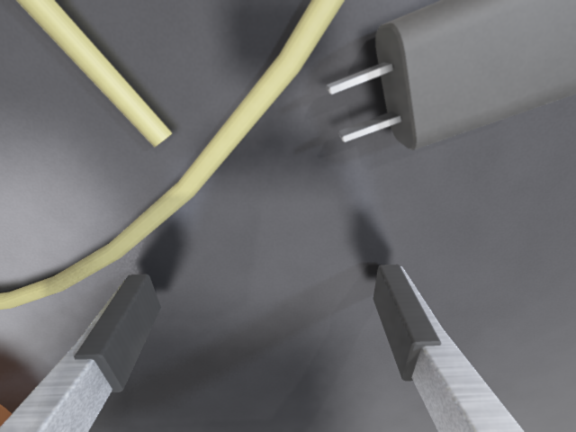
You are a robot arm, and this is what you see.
Pixel column 534, row 205 appears at a camera distance of 10.4 cm.
The camera's distance to pixel column 567, row 283 comes out to 12.4 cm.
Out of the plug at column 468, row 67 and pixel column 187, row 114, the one further from the camera is pixel column 187, row 114.
Taking depth into account, pixel column 57, row 357 and the plug at column 468, row 67 are 19.7 cm apart.
